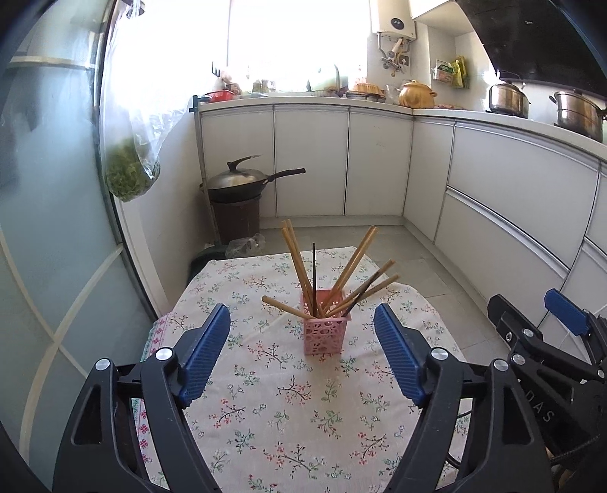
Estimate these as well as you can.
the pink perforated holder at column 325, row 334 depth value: 36.5 centimeters.
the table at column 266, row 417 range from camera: 28.4 centimeters.
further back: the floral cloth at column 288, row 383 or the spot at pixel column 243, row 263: The spot at pixel column 243, row 263.
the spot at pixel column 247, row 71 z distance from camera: 139.0 centimeters.
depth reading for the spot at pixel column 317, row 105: 108.0 centimeters.
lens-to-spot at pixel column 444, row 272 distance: 103.9 centimeters.
